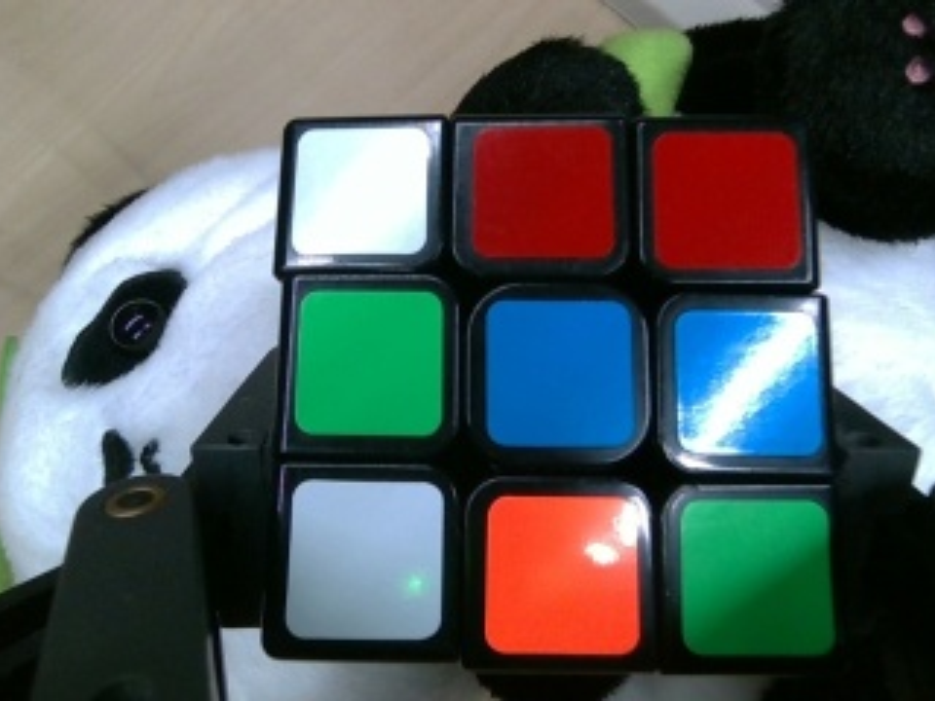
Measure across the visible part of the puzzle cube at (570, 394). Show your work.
Physical span ≈ 6.0 cm
Opposite edges: (281, 394), (828, 394)
Span in the image = 828 - 281 = 547 px
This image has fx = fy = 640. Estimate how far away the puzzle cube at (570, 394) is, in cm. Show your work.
Distance = focal length × physical span / span in the image = 640 × 6.0 / 547 = 7.0 cm
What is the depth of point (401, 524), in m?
0.07
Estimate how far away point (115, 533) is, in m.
0.06
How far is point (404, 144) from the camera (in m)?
0.08
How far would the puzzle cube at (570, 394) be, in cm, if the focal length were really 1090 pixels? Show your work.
Distance = focal length × physical span / span in the image = 1090 × 6.0 / 547 = 12.0 cm
